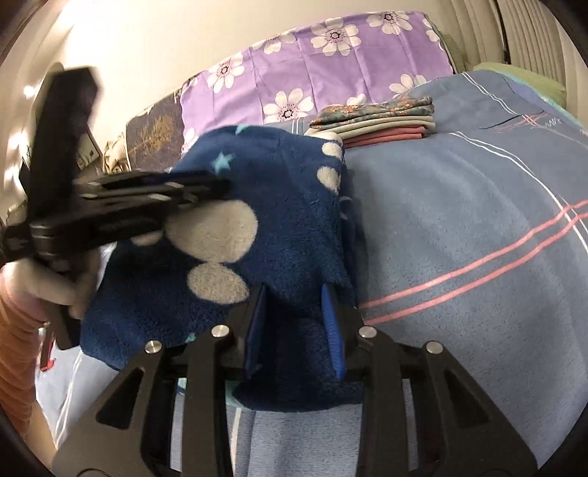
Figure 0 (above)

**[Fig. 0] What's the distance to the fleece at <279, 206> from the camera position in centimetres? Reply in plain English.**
Roughly 14.4 centimetres from the viewpoint.

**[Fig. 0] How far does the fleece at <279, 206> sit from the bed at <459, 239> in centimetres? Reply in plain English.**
The distance is about 13.9 centimetres.

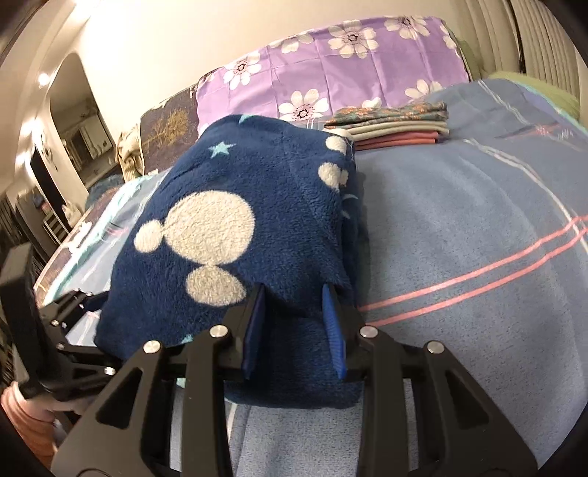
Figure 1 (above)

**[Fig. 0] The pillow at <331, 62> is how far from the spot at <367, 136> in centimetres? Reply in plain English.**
The distance is about 79.3 centimetres.

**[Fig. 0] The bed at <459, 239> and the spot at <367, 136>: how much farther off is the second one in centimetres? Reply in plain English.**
My estimate is 18.3 centimetres.

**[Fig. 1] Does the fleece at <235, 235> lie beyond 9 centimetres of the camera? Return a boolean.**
true

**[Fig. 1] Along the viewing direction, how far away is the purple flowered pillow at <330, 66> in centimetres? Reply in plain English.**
Estimated at 82.4 centimetres.

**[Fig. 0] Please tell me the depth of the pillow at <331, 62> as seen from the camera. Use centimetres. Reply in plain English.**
Depth: 80.8 centimetres.

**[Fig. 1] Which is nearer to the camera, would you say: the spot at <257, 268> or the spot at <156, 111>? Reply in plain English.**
the spot at <257, 268>

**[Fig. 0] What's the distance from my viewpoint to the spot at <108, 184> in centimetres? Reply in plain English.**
I'd say 12.5 centimetres.

